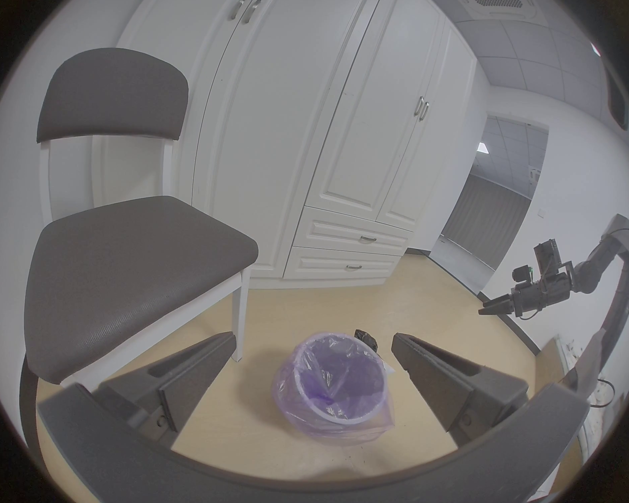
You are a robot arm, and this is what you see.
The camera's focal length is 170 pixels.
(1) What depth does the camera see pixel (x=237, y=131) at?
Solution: Depth: 43.2cm.
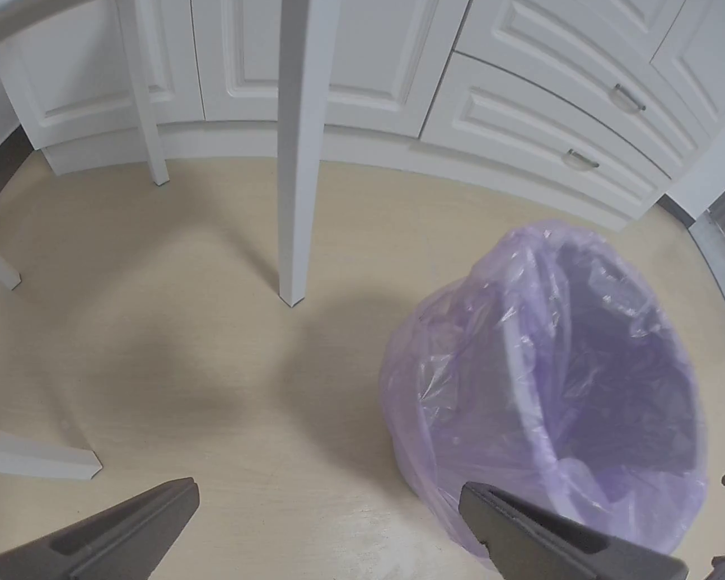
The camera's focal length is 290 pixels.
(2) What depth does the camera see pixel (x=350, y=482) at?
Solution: Depth: 27.3cm.
